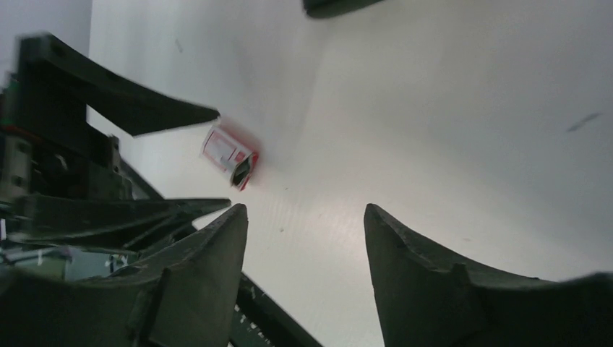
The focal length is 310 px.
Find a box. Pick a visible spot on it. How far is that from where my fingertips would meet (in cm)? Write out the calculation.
Where the fingertips would meet: at (305, 209), depth ≈ 14.9 cm
Box: at (233, 157), depth ≈ 29.6 cm
Ahead = object depth − fingertip depth = 29.6 − 14.9 = 14.7 cm
Right of the fingertips ≈ -7.1 cm
Down from the fingertips ≈ -3.3 cm
Straight-line distance = √(ahead² + right² + down²) = √(14.7² + (-7.1)² + (-3.3)²) = 16.7 cm
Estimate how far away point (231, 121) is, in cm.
32.0
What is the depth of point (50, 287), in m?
0.038
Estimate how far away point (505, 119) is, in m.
0.167
